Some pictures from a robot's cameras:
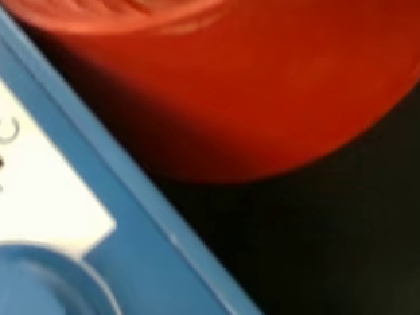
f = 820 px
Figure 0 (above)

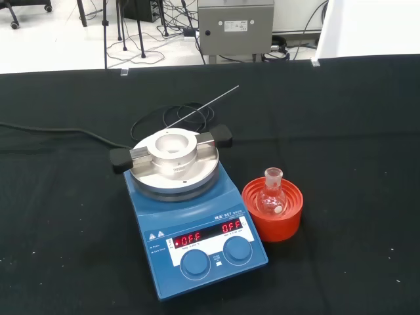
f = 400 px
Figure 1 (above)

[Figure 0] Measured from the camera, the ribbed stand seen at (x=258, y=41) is 6.0 inches away.
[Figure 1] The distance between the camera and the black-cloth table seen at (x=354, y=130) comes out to 32.5 inches.
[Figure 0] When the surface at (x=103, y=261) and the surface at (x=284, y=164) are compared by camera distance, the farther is the surface at (x=284, y=164).
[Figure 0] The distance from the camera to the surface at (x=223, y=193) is 7.2 inches.
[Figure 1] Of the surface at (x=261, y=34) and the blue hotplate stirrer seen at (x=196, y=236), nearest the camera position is the blue hotplate stirrer seen at (x=196, y=236).
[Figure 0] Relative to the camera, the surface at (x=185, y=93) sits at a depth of 6.3 inches.
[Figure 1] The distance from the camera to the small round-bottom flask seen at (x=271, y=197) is 23.9 inches.
